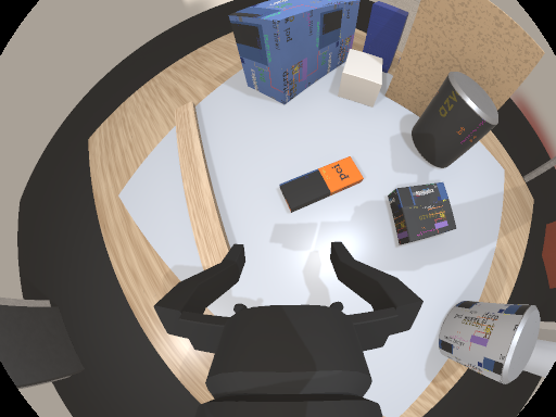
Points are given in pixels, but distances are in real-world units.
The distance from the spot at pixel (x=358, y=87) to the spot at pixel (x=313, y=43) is 8.1 centimetres.
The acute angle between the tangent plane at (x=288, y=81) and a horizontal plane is 90 deg.
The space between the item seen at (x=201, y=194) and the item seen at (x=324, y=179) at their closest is 6.9 centimetres.
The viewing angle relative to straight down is 17 deg.
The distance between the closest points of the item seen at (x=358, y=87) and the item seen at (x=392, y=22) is 3.8 centimetres.
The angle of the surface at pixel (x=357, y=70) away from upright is 89 deg.
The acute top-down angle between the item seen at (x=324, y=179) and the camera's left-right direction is 23 deg.
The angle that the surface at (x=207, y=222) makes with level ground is 0 deg.
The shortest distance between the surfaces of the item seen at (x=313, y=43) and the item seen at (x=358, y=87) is 1.4 centimetres.
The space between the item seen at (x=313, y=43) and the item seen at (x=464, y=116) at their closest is 15.3 centimetres.
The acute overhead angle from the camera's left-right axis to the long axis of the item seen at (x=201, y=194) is 69 deg.
